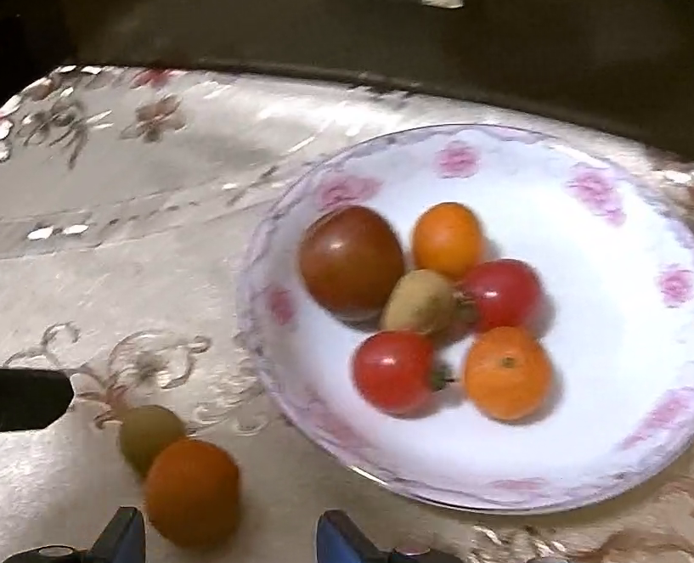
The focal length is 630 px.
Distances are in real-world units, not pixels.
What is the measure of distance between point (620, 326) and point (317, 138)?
0.589 feet

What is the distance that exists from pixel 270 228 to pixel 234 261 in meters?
0.040

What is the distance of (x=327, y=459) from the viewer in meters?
0.213

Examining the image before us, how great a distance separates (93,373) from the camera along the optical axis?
9.47 inches

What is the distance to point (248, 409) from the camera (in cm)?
22.8

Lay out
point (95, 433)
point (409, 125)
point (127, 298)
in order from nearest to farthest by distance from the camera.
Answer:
1. point (95, 433)
2. point (127, 298)
3. point (409, 125)

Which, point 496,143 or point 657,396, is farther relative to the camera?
point 496,143

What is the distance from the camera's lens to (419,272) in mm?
225

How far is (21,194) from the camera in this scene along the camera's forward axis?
322 mm

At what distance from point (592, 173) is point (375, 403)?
0.145 metres

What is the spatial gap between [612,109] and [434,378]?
0.187 metres

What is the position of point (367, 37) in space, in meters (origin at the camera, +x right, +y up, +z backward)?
(0.015, 0.131, -0.321)

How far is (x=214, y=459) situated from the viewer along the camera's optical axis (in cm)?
18.5

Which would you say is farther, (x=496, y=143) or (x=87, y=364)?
(x=496, y=143)

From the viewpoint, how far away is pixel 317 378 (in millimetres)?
216

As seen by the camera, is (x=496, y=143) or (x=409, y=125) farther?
(x=409, y=125)

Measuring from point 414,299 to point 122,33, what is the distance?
0.283 m

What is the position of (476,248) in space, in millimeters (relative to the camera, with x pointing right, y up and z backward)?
(50, 13, -238)

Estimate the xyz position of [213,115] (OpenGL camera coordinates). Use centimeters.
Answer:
(-7.3, 9.7, -34.8)

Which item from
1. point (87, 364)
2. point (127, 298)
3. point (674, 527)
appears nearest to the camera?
point (674, 527)

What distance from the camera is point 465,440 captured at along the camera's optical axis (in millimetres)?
206

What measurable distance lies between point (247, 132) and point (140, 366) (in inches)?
6.01

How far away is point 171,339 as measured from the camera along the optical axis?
0.251 m
